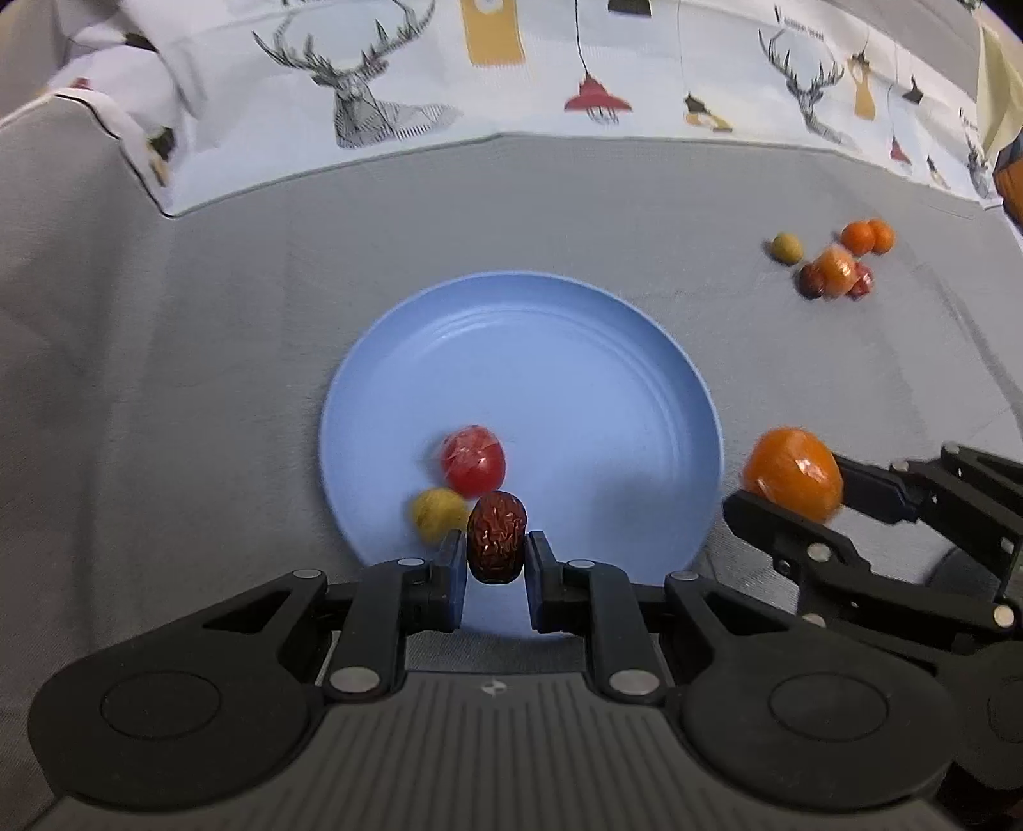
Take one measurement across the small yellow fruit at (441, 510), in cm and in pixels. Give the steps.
Real span: about 2.6 cm
Endpoints: (414, 529), (462, 497)
Span in pixels = sqrt((462 - 414)^2 + (529 - 497)^2) = 58 px
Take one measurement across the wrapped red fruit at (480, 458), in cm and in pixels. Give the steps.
Real span: about 2.9 cm
Endpoints: (443, 474), (503, 449)
Span in pixels = sqrt((503 - 443)^2 + (474 - 449)^2) = 65 px
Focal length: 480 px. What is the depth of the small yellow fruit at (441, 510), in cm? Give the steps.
Distance = focal length * real span / span in pixels = 480 * 2.6 / 58 = 21.5 cm
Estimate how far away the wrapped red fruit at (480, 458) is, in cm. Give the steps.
Distance = focal length * real span / span in pixels = 480 * 2.9 / 65 = 21.4 cm
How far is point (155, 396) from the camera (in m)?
0.24
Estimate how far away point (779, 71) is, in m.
0.43
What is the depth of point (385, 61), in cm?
37.1
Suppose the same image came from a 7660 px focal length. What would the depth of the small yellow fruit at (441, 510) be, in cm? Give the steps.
Distance = focal length * real span / span in pixels = 7660 * 2.6 / 58 = 343.4 cm
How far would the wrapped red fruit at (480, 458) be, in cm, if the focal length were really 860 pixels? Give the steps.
Distance = focal length * real span / span in pixels = 860 * 2.9 / 65 = 38.4 cm
